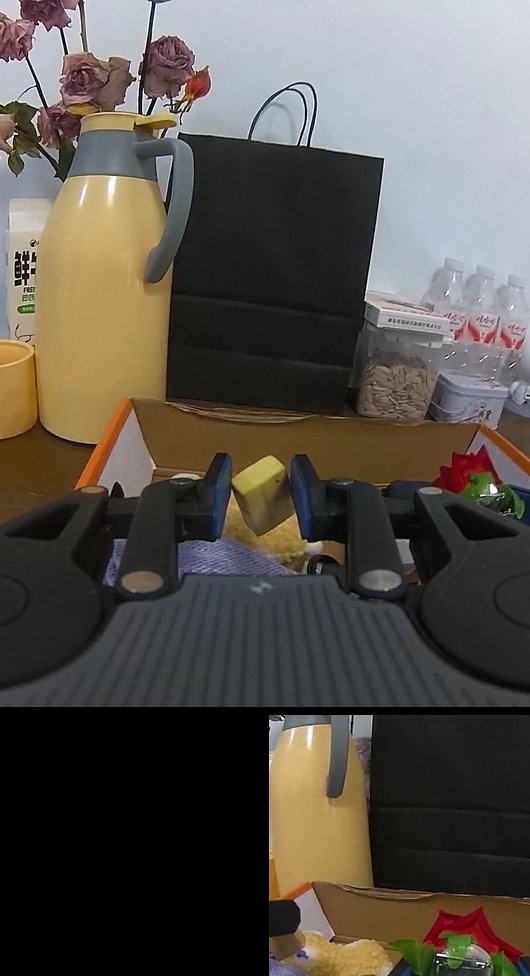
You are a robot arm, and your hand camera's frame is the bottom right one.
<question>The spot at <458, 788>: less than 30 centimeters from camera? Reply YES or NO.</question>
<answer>NO</answer>
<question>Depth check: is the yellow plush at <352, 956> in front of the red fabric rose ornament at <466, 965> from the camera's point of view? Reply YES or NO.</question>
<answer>NO</answer>
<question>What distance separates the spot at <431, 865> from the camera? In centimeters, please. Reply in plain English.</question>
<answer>The estimated depth of the spot at <431, 865> from the camera is 50.7 centimeters.</answer>
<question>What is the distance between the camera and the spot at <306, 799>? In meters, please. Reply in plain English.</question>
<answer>The spot at <306, 799> appears at a camera distance of 0.403 meters.</answer>
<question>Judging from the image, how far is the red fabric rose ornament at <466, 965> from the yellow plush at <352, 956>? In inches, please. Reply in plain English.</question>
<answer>The direct distance between the red fabric rose ornament at <466, 965> and the yellow plush at <352, 956> works out to 5.6 inches.</answer>
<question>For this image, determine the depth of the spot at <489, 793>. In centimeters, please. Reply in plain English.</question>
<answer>The distance from the camera to the spot at <489, 793> is 45.0 centimeters.</answer>
